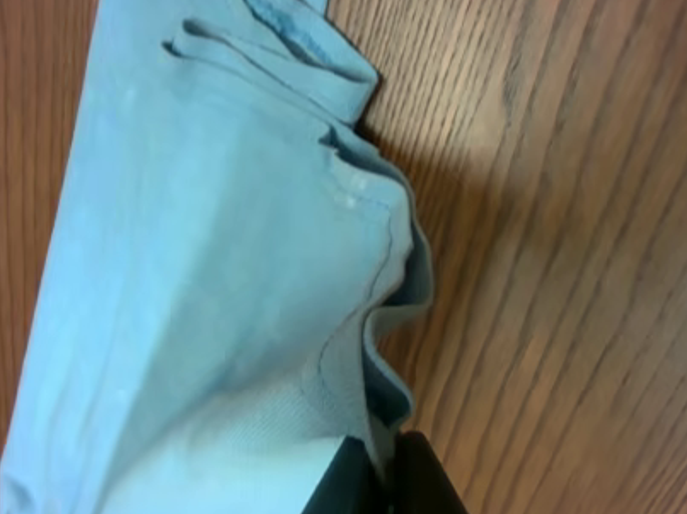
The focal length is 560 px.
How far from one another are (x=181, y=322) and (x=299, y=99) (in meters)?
0.118

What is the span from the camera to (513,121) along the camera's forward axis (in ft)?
0.601

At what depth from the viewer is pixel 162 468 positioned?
294mm

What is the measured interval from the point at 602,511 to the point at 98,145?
26.3cm

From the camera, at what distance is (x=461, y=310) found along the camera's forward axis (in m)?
0.212

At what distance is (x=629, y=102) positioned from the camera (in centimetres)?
16.8

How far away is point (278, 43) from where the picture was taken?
198 mm

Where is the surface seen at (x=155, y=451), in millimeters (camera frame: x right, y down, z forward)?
(-96, 101, 292)

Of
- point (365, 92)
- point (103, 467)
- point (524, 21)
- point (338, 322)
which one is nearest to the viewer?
point (524, 21)

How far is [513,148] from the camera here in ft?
0.609

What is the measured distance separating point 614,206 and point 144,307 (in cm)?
20.7

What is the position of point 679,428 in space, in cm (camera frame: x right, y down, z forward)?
(12.4, 6.3, 19.3)

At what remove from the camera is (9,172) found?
27.9 cm

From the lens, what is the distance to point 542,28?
17.1cm

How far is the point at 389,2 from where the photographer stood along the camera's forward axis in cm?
18.7

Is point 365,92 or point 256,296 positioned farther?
point 256,296

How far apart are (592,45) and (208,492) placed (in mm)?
265

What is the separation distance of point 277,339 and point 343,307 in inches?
1.43

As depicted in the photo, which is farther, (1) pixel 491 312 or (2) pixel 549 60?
(1) pixel 491 312

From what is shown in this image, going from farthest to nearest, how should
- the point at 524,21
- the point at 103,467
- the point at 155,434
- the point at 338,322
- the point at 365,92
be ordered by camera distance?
the point at 103,467 > the point at 155,434 > the point at 338,322 > the point at 365,92 > the point at 524,21

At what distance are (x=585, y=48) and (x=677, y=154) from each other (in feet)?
0.146

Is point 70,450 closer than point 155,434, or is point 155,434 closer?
point 155,434

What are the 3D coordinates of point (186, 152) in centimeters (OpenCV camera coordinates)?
(-6.3, -4.3, 23.1)
